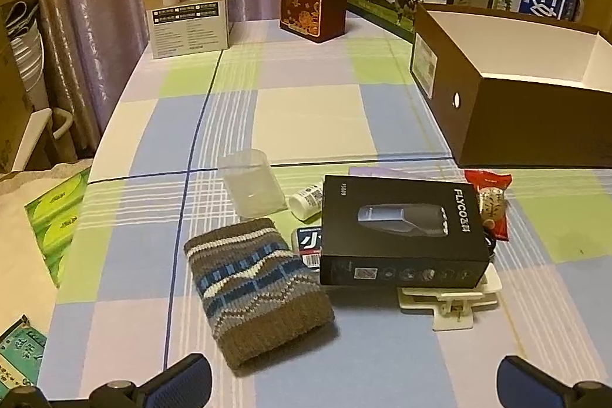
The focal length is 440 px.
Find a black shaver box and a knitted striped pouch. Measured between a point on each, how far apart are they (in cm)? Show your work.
Black shaver box: at (403, 238), depth ≈ 32.2 cm
Knitted striped pouch: at (257, 285), depth ≈ 33.4 cm
Gap across the image ≈ 11.7 cm
Depth gap = 33.4 - 32.2 = 1.2 cm
Straight-line distance = √(gap across the image² + depth gap²) = √(11.7² + 1.2²) = 11.8 cm
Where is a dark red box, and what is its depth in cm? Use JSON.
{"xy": [313, 0], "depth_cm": 64.2}
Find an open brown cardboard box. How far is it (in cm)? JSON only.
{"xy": [542, 97], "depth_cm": 43.1}
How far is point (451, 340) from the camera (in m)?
0.352
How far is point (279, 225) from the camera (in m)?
0.426
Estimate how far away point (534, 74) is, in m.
0.669
